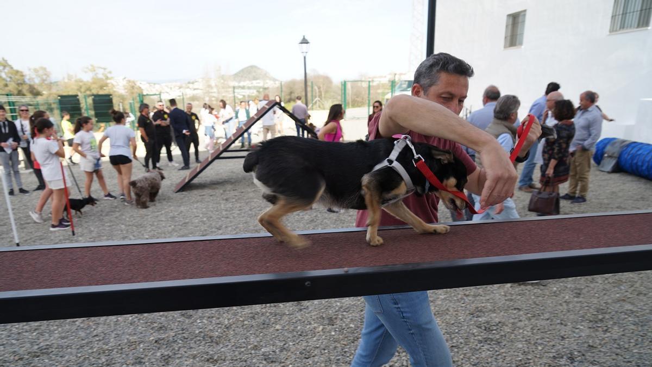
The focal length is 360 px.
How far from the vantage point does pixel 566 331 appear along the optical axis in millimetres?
3586

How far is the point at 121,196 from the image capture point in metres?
9.12

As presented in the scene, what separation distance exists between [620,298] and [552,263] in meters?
3.54

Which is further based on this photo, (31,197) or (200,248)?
(31,197)

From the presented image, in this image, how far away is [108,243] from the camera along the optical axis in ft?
6.93

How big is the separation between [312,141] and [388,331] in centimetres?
126

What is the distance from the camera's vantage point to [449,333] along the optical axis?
11.9 ft

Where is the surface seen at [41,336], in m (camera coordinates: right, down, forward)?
(-3.00, 1.61, 3.85)

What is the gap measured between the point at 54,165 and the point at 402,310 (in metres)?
7.25

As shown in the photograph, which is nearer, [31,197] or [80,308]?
[80,308]

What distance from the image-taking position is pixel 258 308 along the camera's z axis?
4270 millimetres

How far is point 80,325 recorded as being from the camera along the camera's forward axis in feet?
13.1

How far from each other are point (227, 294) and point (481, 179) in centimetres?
163

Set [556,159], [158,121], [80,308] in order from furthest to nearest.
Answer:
[158,121]
[556,159]
[80,308]

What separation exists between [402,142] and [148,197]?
8.20 metres

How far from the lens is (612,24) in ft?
40.7

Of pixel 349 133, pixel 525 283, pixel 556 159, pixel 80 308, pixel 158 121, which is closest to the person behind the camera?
pixel 80 308

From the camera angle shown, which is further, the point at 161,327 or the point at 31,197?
the point at 31,197

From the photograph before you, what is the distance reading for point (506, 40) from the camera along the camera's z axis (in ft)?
58.0

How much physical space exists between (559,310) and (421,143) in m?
3.28

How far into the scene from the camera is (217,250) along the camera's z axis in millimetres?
1992

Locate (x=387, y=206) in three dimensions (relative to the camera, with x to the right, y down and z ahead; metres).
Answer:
(0.35, 0.13, 2.07)

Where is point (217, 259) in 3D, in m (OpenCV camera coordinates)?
(-0.55, 0.39, 1.85)
